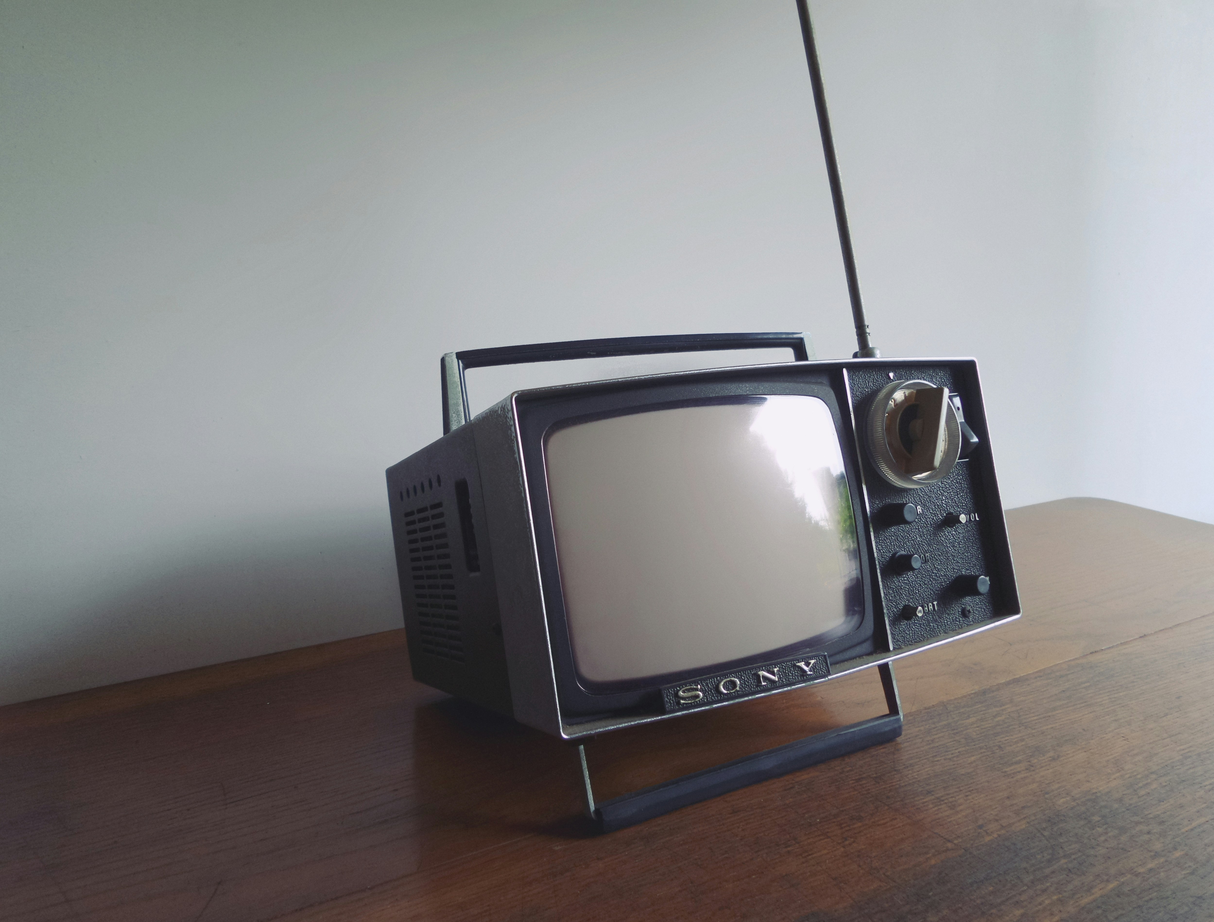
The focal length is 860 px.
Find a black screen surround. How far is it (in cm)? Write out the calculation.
Location: (654, 400)
Opposite edges: (560, 706), (769, 366)
Apparent size = sqrt((769 - 560)^2 + (706 - 366)^2) = 399 px
Real size: about 12.4 cm
Distance from the camera = focal length * real size / apparent size = 860 * 12.4 / 399 = 26.7 cm
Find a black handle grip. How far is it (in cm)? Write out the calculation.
Location: (602, 351)
Opposite edges: (442, 377), (803, 333)
Apparent size = sqrt((803 - 442)^2 + (377 - 333)^2) = 364 px
Real size: about 15.7 cm
Distance from the camera = focal length * real size / apparent size = 860 * 15.7 / 364 = 37.1 cm
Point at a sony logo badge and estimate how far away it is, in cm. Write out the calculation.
Location: (745, 683)
Opposite edges: (663, 701), (829, 663)
Apparent size = sqrt((829 - 663)^2 + (701 - 663)^2) = 170 px
Real size: about 5.4 cm
Distance from the camera = focal length * real size / apparent size = 860 * 5.4 / 170 = 27.3 cm
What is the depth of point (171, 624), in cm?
49.0
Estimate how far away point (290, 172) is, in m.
0.527
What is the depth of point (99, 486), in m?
0.477
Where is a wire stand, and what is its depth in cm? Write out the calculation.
Location: (745, 765)
Opposite edges: (590, 816), (901, 717)
Apparent size = sqrt((901 - 590)^2 + (816 - 717)^2) = 326 px
Real size: about 10.9 cm
Distance from the camera = focal length * real size / apparent size = 860 * 10.9 / 326 = 28.8 cm
